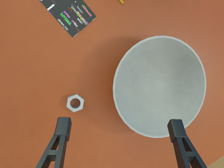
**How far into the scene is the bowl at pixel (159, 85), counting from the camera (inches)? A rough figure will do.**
14 in

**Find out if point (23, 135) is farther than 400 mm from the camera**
no

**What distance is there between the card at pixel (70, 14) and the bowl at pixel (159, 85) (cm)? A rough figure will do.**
20 cm

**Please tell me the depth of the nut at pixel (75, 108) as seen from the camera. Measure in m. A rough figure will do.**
0.30 m

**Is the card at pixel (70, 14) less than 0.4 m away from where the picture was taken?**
yes

